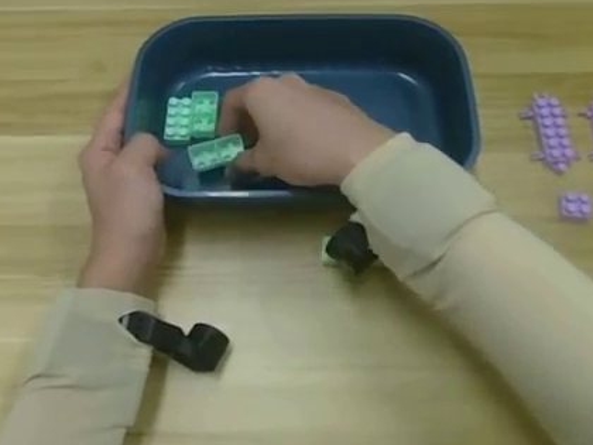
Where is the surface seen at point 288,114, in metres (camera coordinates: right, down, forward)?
(-0.005, -0.073, 0.413)

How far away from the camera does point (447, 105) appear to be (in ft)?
1.653

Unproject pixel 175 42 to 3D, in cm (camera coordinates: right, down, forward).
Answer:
(-9.0, -14.7, 49.0)

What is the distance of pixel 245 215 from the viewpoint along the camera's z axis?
1.692ft

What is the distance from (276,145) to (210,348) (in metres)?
0.151

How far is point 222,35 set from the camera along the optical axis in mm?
497

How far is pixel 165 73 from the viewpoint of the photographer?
0.502m

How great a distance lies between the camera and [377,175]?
38.0cm

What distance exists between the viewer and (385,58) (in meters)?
0.510

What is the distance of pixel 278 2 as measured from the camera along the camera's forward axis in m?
0.581

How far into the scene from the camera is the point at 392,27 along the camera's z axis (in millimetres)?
488

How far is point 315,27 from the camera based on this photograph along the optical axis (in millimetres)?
493

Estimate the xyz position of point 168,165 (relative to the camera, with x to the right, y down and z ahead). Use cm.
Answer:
(-9.7, -4.8, 51.3)
